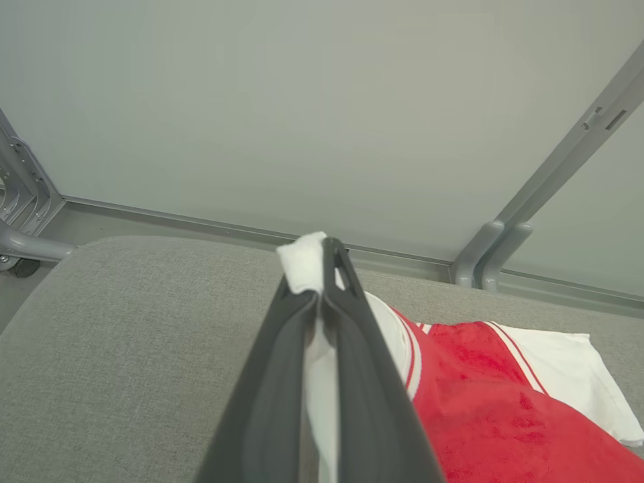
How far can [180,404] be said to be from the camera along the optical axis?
27.5 centimetres

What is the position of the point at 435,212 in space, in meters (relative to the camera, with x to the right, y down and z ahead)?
(0.227, -0.059, 0.663)

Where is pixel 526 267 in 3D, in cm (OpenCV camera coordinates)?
(47.9, 6.0, 77.9)

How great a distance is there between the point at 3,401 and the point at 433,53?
596mm

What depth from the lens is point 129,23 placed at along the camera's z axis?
43.3cm

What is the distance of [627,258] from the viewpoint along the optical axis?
71.0 cm

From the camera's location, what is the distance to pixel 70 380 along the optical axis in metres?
0.27

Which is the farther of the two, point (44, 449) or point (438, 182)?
point (438, 182)

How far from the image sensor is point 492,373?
12.65 inches

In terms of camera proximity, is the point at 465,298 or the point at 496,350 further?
the point at 465,298

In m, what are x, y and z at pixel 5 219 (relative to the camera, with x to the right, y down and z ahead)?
(-0.693, -0.048, 0.664)

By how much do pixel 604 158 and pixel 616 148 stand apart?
22 millimetres

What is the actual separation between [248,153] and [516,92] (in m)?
0.43

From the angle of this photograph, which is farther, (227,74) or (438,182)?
(438,182)

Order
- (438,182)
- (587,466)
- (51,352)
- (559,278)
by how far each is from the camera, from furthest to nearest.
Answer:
(559,278) > (438,182) > (51,352) > (587,466)

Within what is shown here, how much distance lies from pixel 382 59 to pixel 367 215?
1.039 ft

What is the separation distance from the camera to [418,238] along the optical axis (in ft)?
2.41

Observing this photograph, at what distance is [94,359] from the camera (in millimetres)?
288

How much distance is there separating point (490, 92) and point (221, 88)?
1.315 ft

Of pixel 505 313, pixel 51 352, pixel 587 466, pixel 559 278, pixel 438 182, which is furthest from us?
pixel 559 278

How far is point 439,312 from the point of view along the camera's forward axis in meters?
0.39

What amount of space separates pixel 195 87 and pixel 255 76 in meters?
0.10

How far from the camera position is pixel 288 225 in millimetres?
749
